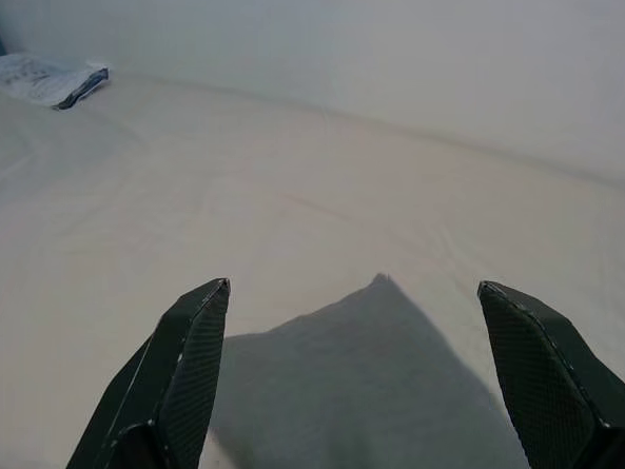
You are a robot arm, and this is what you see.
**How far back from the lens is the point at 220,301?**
Approximately 106 millimeters.

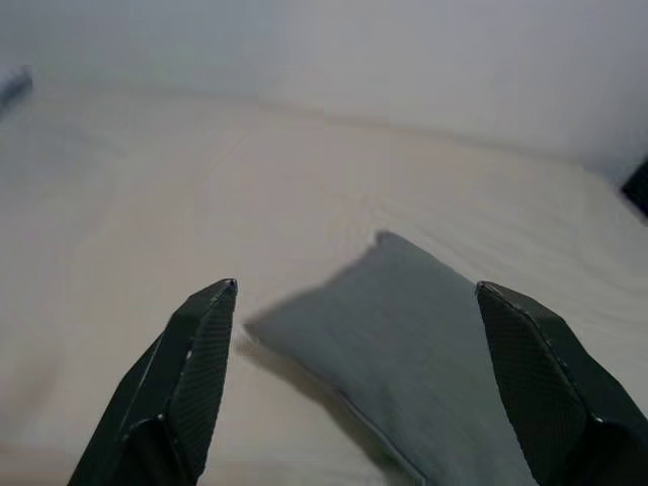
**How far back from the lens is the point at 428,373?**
Approximately 397 millimeters.

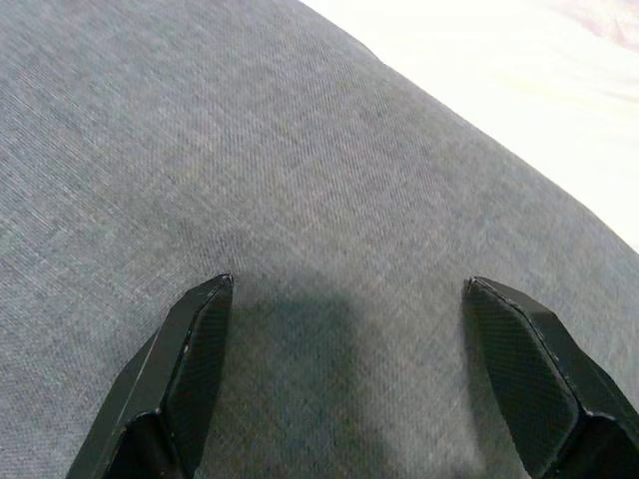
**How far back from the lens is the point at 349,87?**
Approximately 140 millimeters.

